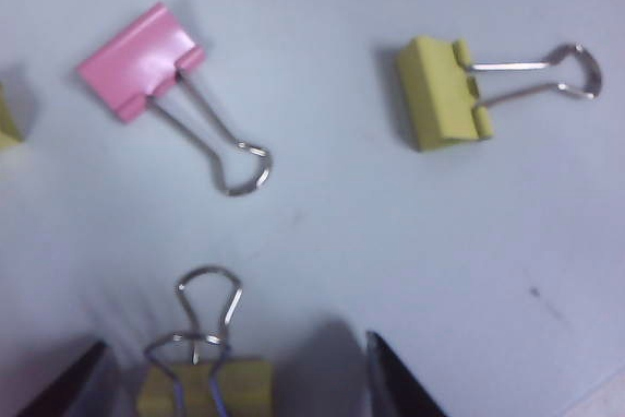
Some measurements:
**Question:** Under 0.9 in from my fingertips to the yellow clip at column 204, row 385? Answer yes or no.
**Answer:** yes

